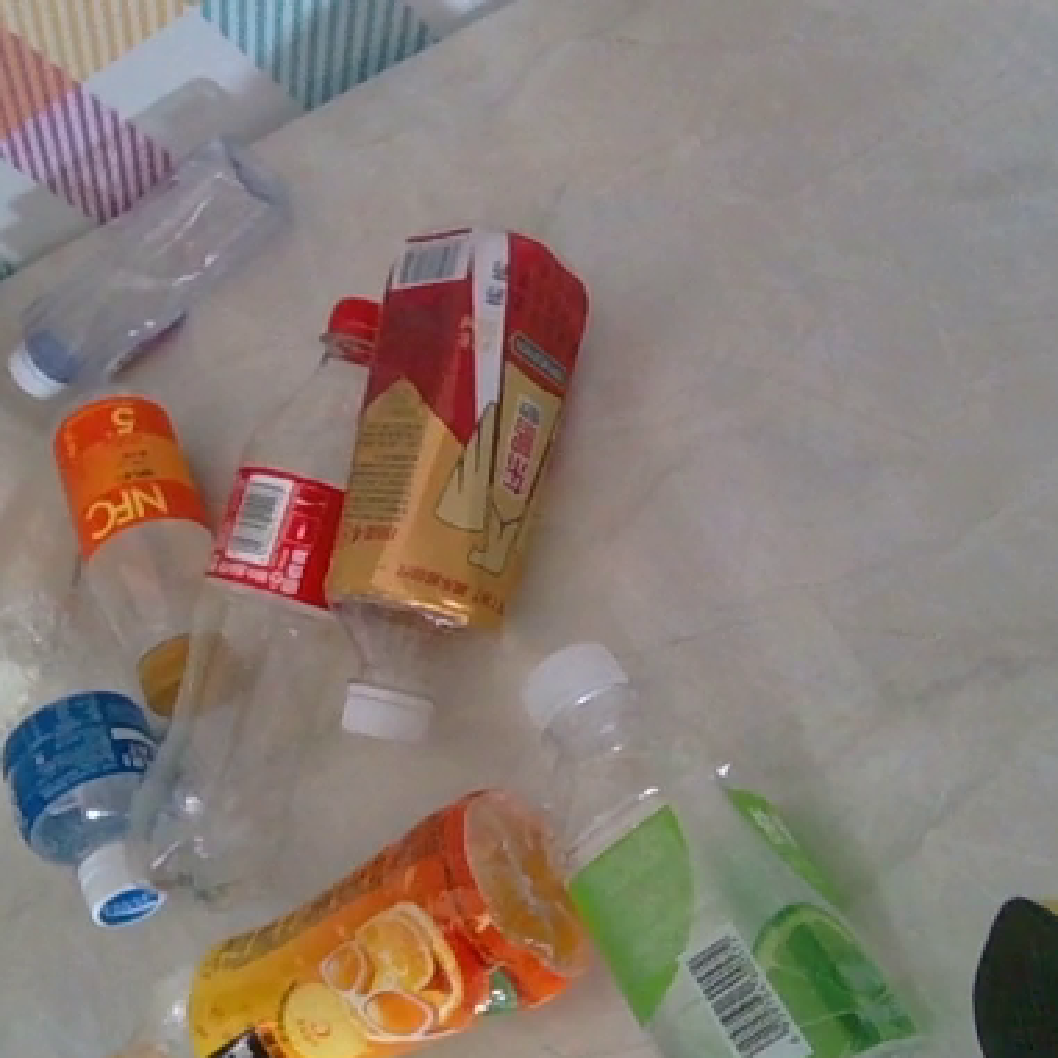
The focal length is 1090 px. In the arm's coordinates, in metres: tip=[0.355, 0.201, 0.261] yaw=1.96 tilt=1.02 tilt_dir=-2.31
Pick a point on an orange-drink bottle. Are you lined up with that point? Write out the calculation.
Orange-drink bottle: at (454, 926)
Going straight down, the gripper lands at: (1000, 1006)
Gap right in the image ≈ -0.126 m
Gap up in the image ≈ 0.024 m
Image right, in the arm's axes = (cos(yaw), sin(yaw)) = (cos(1.96), sin(1.96)) = (-0.379, 0.925)
Image up, in the arm's axes = (-sin(yaw), cos(yaw)) = (-0.925, -0.379)
Move = gap right * image right + gap up * image up = -0.126 * (-0.379, 0.925) + 0.024 * (-0.925, -0.379) = (0.026, -0.126) m
Target = tip + move = (0.355, 0.201) + (0.026, -0.126) = (0.381, 0.075) m
Distance to move = sqrt(0.026^2 + (-0.126)^2) = 0.129 m
Lined up (within 0.02 m)? 0.129 >= 0.02, so no
